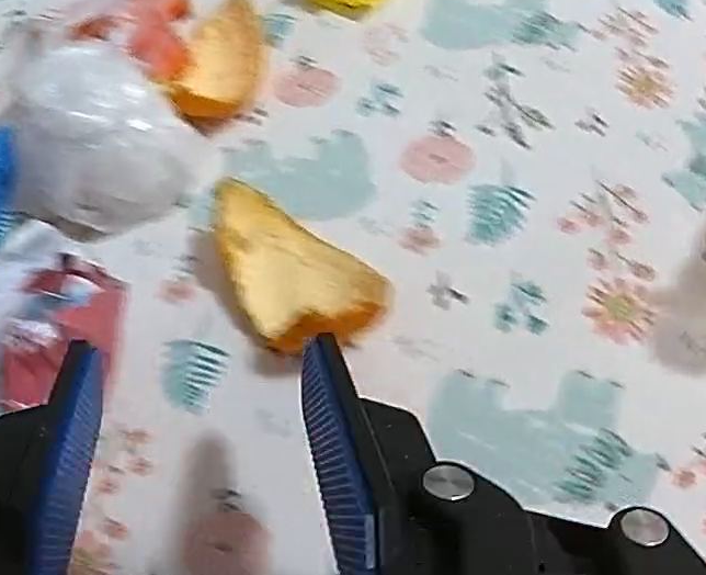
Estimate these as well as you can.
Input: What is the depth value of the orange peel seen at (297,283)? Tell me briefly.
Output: Depth: 18.8 cm.
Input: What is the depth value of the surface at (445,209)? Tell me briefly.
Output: Depth: 21.4 cm.
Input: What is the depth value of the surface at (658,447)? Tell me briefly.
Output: Depth: 16.5 cm.
